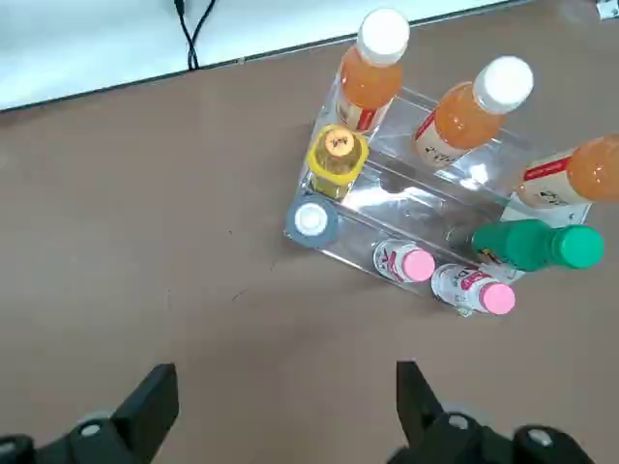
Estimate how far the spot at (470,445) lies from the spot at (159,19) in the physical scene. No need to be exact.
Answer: 82 cm
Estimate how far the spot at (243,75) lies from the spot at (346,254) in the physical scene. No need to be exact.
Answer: 38 cm
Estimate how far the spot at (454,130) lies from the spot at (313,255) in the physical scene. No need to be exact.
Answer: 37 cm
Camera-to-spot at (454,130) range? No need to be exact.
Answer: 36 cm
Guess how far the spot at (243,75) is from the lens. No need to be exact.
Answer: 68 cm
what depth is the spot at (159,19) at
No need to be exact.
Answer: 69 cm
